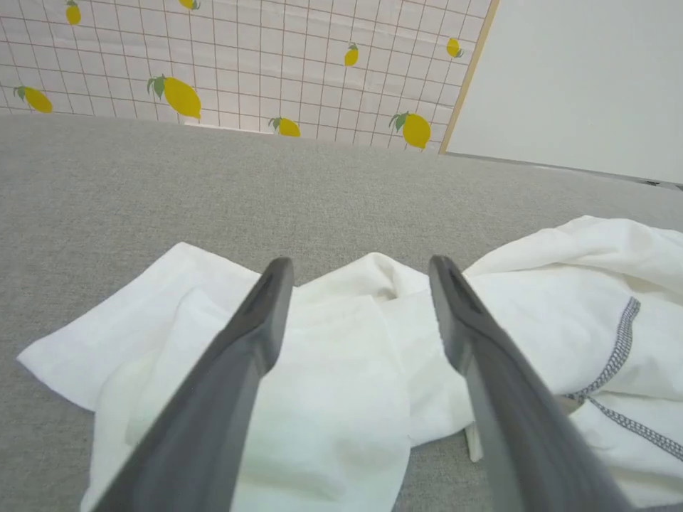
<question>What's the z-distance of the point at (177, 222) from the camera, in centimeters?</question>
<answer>I'd estimate 27.2 centimeters.</answer>
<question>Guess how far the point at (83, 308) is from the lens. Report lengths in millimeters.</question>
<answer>Close to 207 millimeters.</answer>
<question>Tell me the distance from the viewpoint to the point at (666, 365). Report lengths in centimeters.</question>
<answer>Somewhere near 18.5 centimeters.</answer>
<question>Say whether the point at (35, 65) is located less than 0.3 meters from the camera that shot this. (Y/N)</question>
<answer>N</answer>
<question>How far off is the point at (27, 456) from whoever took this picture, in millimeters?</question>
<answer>About 151 millimeters.</answer>
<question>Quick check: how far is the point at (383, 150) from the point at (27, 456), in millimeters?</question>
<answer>roughly 409 millimeters</answer>
